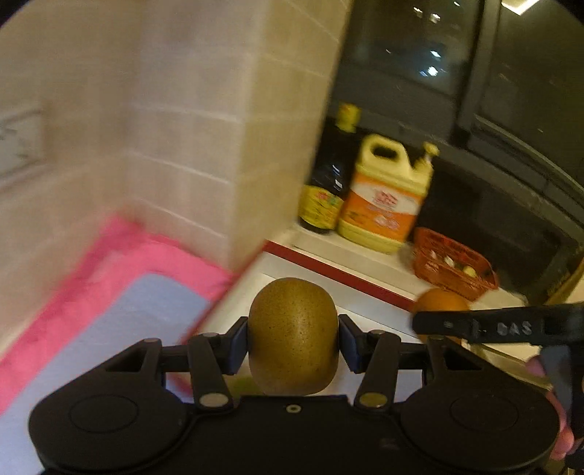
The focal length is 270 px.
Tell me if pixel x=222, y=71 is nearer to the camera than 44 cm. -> yep
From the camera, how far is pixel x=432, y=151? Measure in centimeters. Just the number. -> 44.8
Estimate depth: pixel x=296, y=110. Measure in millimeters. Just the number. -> 355
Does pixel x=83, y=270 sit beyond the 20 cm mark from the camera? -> yep
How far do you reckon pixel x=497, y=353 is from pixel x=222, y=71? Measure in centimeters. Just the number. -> 67.0
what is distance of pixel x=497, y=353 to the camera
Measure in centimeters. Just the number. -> 41.9
